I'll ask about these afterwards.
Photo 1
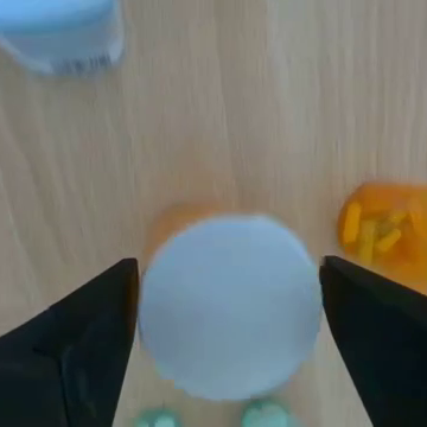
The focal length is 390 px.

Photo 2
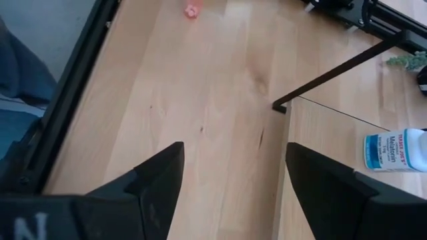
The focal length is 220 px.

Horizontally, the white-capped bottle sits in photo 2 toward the right.
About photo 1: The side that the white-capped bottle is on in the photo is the left.
